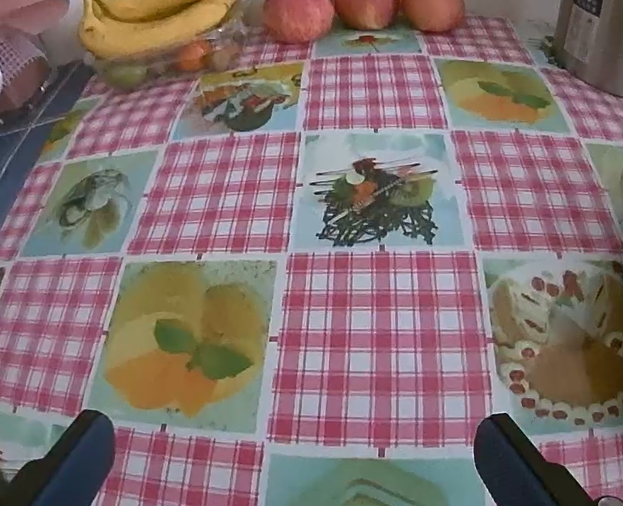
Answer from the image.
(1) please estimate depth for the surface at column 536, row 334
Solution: Its depth is about 235 mm.
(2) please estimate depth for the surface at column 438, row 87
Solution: Its depth is about 376 mm.
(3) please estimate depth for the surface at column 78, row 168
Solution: Its depth is about 379 mm.
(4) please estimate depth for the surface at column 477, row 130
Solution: Its depth is about 341 mm.
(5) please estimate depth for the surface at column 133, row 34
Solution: Its depth is about 400 mm.
